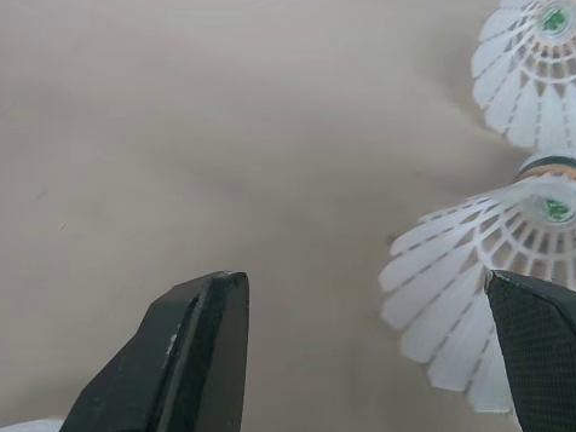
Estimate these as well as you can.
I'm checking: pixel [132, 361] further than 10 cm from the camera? nope
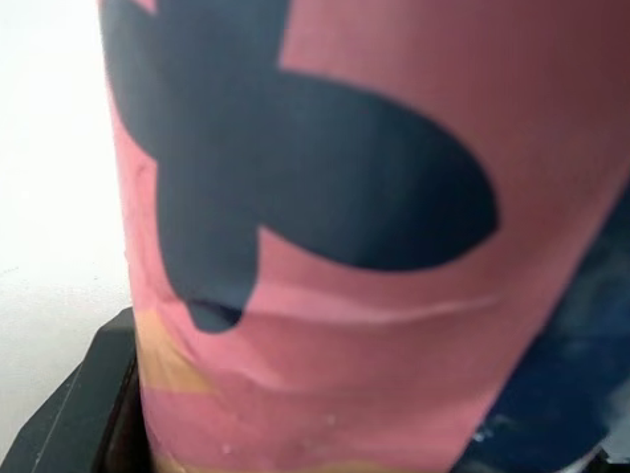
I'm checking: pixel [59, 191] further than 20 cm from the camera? nope
